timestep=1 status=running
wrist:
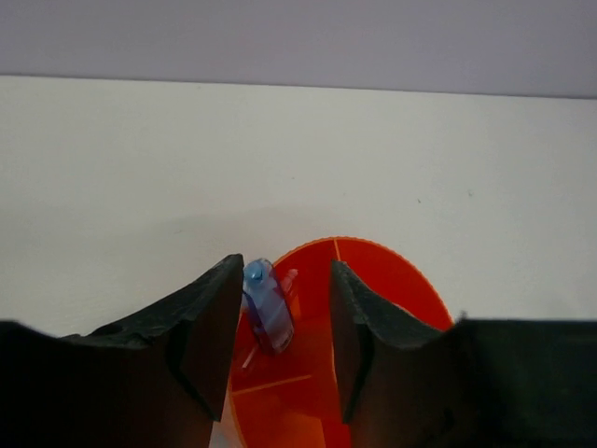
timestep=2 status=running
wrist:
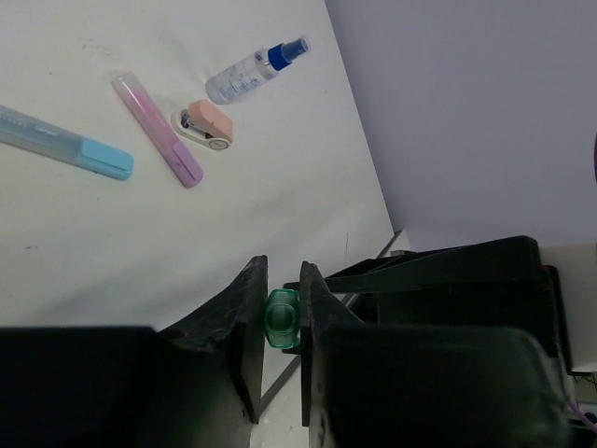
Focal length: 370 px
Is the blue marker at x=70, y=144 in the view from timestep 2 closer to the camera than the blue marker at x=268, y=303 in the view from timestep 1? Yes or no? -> No
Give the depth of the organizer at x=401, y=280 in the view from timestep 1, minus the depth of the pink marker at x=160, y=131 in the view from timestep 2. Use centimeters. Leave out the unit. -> -10.0
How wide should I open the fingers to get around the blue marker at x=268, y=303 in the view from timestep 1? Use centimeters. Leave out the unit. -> 2.0
